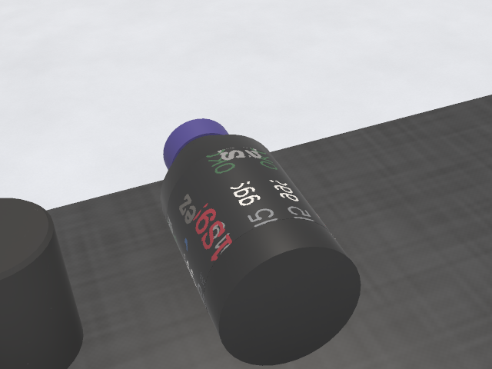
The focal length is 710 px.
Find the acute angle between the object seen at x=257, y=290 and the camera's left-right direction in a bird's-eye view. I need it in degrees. 70
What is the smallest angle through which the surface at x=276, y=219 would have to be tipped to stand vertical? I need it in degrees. 86
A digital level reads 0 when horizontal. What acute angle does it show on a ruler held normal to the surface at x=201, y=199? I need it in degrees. 52
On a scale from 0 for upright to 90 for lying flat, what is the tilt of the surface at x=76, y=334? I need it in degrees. 0
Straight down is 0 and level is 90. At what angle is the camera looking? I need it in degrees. 55
